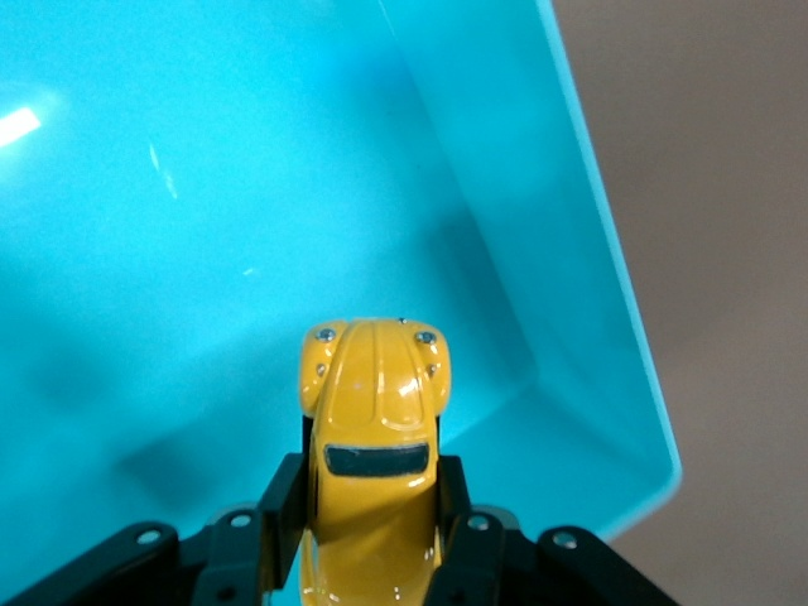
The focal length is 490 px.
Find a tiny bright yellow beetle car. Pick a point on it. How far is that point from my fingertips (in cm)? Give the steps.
Where the fingertips would meet: at (374, 482), depth ~ 16.4 cm
Tiny bright yellow beetle car: at (374, 375), depth ~ 14.7 cm
Forward = object depth - fingertip depth = 14.7 - 16.4 = -1.7 cm
Right of the fingertips ~ 0.1 cm
Down from the fingertips ~ -3.9 cm
Total distance = sqrt(forward**2 + right**2 + down**2) = sqrt((-1.7)**2 + 0.1**2 + (-3.9)**2) = 4.3 cm
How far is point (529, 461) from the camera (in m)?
0.268
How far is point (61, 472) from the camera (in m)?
0.235
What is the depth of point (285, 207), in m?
0.228
